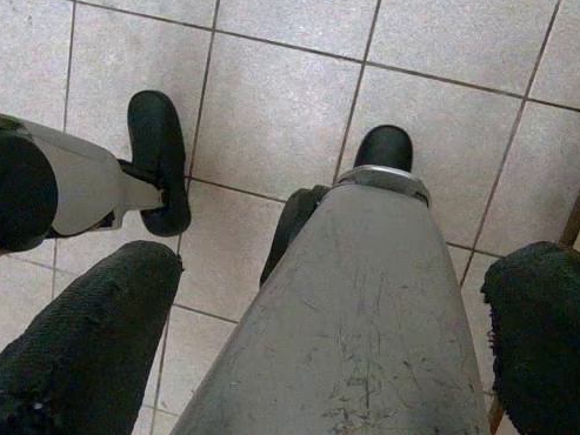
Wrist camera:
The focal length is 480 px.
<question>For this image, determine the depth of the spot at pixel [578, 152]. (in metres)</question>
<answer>0.53</answer>
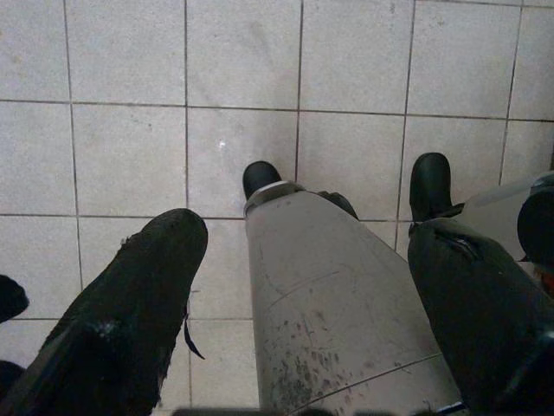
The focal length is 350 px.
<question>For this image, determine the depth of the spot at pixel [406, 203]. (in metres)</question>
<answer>0.65</answer>
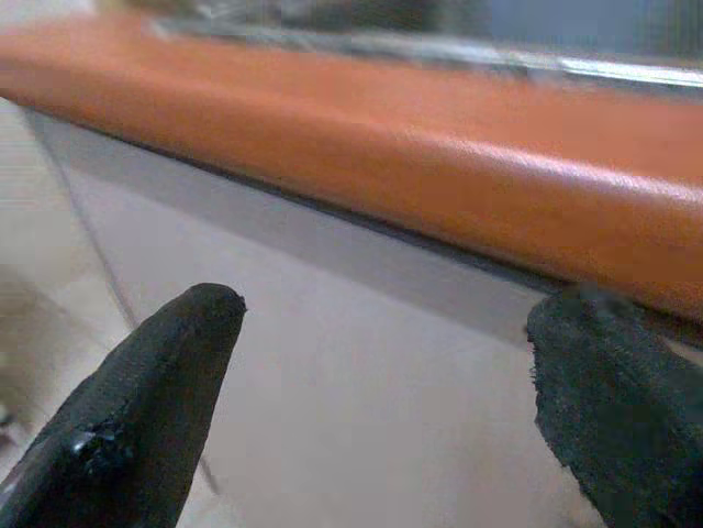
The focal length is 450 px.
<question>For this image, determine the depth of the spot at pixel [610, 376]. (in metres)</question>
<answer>0.07</answer>
